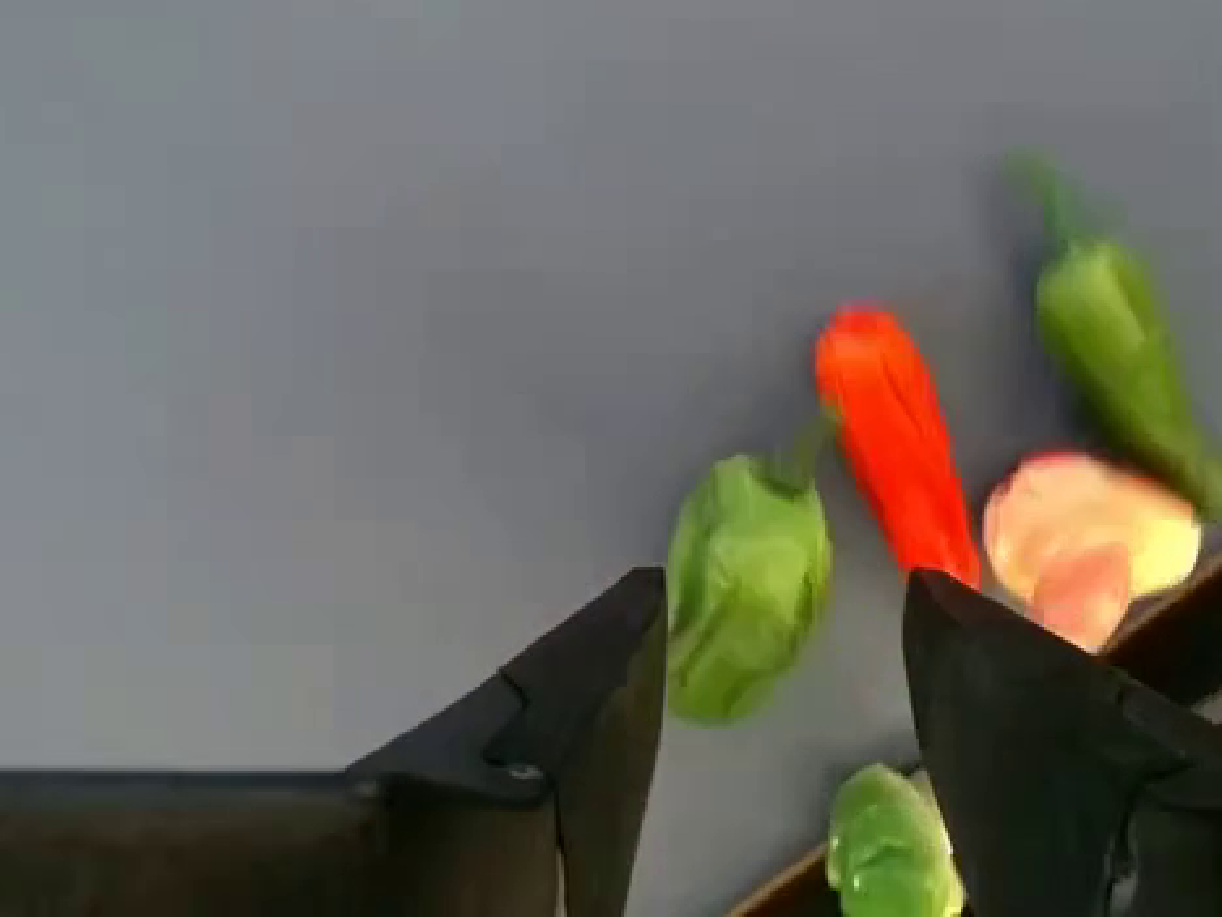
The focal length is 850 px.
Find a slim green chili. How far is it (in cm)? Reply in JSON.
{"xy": [1124, 364], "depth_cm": 12.6}
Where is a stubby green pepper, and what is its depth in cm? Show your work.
Location: (745, 578)
Edges: (669, 568), (831, 565)
Size in the image = √((831 − 669)² + (568 − 565)²) = 162 px
Physical size ≈ 2.5 cm
Depth = focal length × physical size ÷ size in the image = 850 × 2.5 ÷ 162 = 13.1 cm
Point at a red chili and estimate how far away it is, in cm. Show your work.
Location: (891, 448)
Edges: (855, 474), (949, 433)
Size in the image = √((949 − 855)² + (474 − 433)²) = 103 px
Physical size ≈ 1.6 cm
Depth = focal length × physical size ÷ size in the image = 850 × 1.6 ÷ 103 = 13.2 cm
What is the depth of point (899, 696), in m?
0.16
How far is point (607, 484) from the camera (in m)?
0.13
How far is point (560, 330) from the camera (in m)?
0.12
